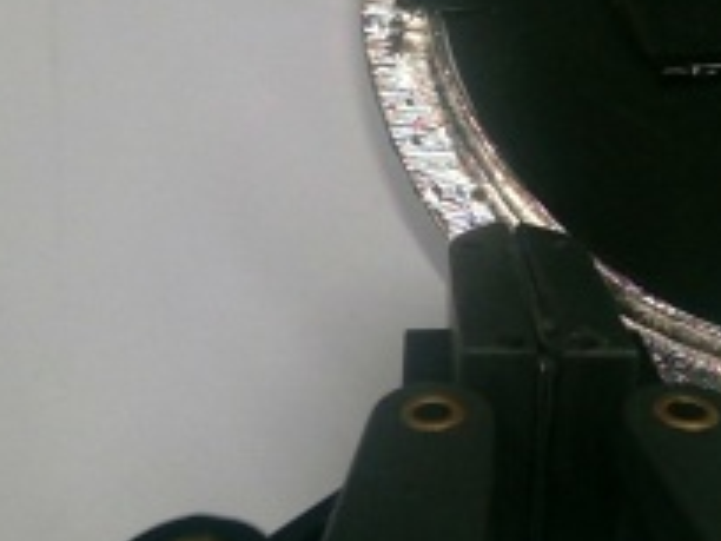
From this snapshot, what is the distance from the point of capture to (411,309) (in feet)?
0.38

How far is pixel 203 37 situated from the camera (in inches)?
5.95

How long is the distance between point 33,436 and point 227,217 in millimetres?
43

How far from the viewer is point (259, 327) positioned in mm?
119

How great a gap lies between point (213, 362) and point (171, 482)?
0.058ft

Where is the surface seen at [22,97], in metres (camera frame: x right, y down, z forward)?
(-0.062, -0.032, 0.148)

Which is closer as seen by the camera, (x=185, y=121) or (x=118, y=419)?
(x=118, y=419)

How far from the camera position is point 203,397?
0.375ft

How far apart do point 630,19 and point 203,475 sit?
0.11 m

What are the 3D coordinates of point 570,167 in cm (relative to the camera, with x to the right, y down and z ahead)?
(3.5, -1.7, 12.5)

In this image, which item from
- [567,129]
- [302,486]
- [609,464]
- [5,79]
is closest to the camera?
[609,464]

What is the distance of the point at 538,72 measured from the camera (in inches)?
5.34

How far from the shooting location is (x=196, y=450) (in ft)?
0.36

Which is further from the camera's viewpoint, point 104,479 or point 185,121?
point 185,121

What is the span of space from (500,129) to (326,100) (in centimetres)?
3.2

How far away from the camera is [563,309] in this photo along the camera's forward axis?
0.08 meters

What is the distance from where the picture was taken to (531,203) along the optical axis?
0.402 feet

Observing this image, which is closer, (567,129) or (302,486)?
(302,486)

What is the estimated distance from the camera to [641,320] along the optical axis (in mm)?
108

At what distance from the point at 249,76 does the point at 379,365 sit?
0.209ft

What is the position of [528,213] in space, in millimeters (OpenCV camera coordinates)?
(27, -9, 120)

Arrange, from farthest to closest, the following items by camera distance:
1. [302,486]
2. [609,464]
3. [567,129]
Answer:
[567,129] → [302,486] → [609,464]
